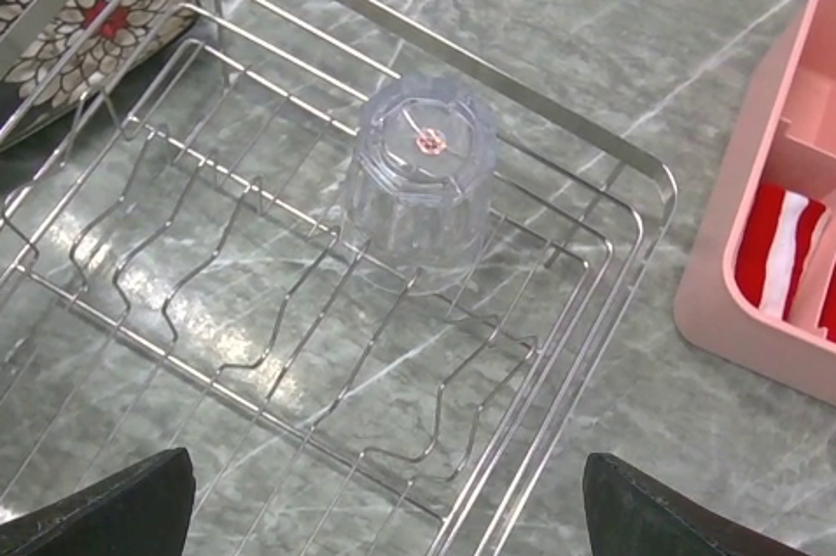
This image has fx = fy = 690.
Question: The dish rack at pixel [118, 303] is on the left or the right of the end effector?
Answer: left

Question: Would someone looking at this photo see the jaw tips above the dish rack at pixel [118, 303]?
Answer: no

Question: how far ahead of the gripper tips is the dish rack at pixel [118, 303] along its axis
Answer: ~21.2 cm

